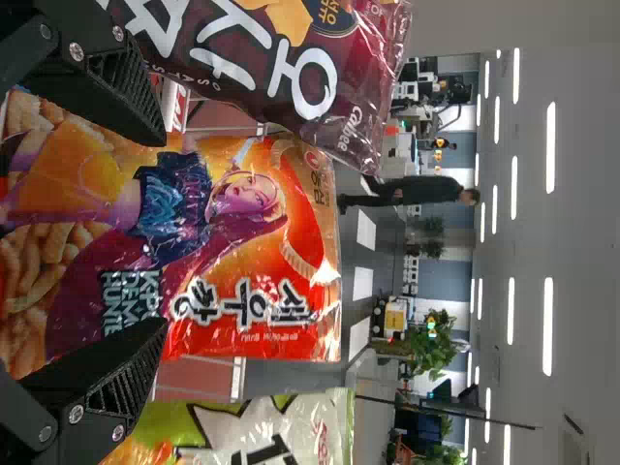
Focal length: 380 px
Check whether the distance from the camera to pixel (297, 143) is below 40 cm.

Yes.

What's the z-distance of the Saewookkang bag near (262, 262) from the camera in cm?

24.8 cm.

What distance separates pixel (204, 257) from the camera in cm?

23.4 cm.

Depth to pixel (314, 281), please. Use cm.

26.1 cm.

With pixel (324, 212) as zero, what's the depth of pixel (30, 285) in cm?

-7.2 cm.

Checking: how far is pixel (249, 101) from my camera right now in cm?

25.3 cm.

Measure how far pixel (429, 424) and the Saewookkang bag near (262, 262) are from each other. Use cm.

712.5 cm.

